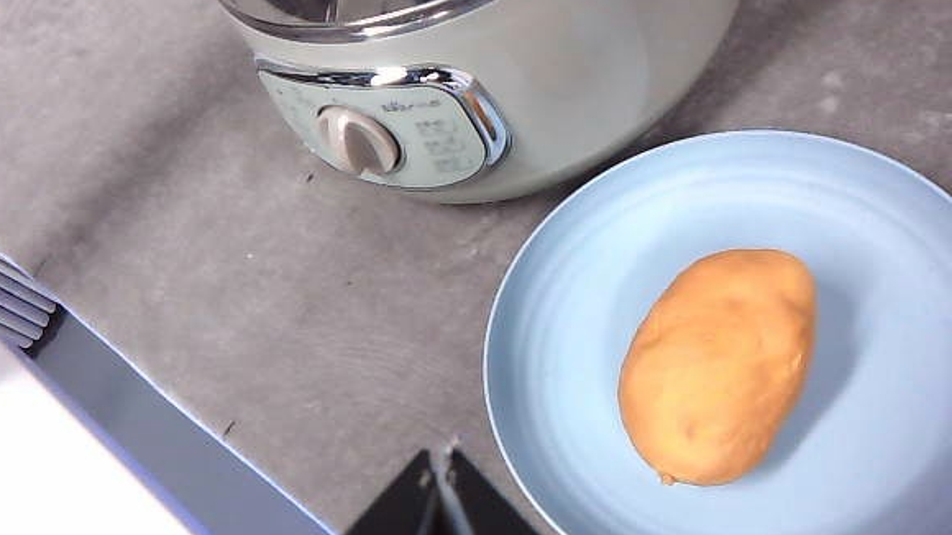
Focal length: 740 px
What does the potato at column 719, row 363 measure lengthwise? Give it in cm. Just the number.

9.4

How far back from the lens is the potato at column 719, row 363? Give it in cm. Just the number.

25.6

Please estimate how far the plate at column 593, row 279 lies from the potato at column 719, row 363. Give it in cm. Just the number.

10.1

